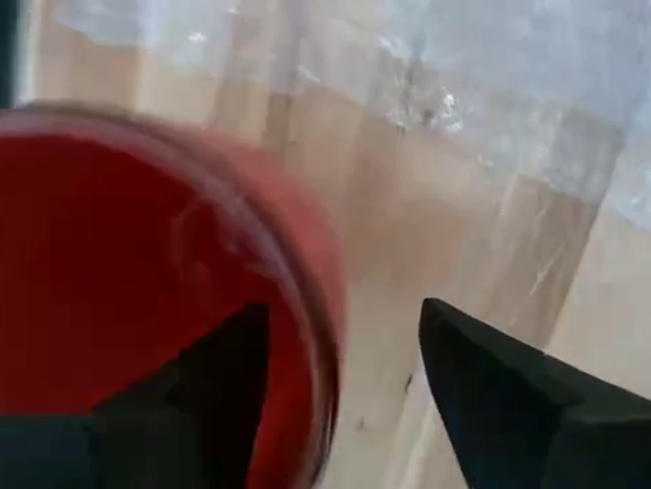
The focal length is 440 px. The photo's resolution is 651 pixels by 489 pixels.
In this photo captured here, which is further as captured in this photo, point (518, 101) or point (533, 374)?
point (518, 101)

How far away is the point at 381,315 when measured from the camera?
15.6cm

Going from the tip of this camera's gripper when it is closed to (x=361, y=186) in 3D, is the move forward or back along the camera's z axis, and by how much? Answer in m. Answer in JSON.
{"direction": "forward", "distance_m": 0.040}

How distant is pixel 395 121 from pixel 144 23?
0.092m

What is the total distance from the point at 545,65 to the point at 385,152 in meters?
0.055

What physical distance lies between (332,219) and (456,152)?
0.150ft

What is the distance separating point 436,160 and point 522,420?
0.315 feet

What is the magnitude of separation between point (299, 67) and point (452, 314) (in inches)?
3.76

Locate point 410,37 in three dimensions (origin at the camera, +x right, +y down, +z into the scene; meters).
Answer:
(0.027, -0.066, 0.141)

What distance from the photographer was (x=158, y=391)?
0.197 feet

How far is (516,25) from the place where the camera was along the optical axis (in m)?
0.138

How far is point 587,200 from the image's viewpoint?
143 mm

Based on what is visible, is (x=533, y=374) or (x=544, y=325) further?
(x=544, y=325)

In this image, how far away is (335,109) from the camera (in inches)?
5.76

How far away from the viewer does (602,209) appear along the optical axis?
14.4 cm

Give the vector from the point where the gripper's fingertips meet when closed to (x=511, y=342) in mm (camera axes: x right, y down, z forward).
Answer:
(28, -1, -27)

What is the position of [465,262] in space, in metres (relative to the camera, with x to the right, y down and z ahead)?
(0.047, 0.006, 0.150)

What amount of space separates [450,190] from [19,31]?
0.534 feet

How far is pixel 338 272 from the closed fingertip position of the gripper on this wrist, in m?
0.047

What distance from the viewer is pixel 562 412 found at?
0.059 m

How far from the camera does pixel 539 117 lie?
0.141m

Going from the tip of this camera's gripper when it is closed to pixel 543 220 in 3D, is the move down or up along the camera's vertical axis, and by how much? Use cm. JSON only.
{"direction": "up", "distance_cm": 2.7}

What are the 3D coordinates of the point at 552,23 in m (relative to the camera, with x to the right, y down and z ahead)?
(0.069, -0.067, 0.137)

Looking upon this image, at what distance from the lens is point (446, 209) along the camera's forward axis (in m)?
0.148

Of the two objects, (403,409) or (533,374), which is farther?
(403,409)
